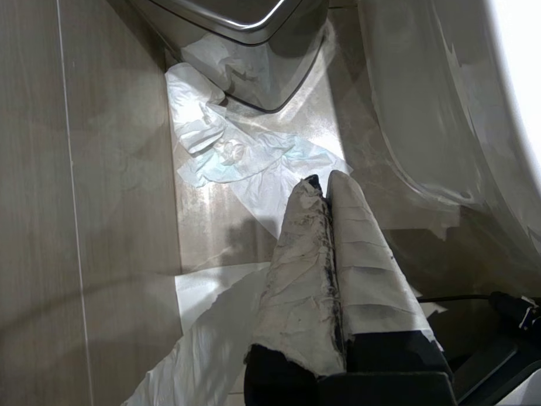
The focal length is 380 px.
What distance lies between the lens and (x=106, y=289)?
1.314 ft

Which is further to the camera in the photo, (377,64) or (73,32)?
(377,64)

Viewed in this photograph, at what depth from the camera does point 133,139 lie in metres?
0.487

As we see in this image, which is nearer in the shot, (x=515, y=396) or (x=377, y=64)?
(x=515, y=396)

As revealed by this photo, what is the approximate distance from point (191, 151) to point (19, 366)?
363 mm

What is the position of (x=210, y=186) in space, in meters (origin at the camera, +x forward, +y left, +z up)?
(0.622, 0.096, 0.027)

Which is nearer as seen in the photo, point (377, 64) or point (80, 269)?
point (80, 269)

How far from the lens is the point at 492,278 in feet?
1.887

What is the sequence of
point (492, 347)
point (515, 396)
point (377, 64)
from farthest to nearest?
point (377, 64) > point (492, 347) > point (515, 396)

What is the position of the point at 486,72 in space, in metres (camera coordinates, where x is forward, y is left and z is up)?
(0.190, -0.109, 0.066)

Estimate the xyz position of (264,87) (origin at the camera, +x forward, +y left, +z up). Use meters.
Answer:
(0.520, 0.008, 0.155)

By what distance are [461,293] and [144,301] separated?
458 mm

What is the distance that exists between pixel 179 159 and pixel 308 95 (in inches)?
9.05

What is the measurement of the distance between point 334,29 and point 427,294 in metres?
0.449

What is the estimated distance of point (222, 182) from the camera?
0.619 meters

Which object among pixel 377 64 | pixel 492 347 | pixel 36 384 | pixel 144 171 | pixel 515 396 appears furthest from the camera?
pixel 377 64

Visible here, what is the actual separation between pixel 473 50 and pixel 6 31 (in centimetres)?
30.9

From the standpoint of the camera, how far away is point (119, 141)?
0.447 metres

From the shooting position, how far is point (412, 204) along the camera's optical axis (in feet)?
1.962

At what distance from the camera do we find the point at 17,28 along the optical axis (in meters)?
0.296

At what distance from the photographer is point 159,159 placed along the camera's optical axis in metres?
0.570

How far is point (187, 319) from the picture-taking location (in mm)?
604

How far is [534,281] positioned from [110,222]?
607 millimetres
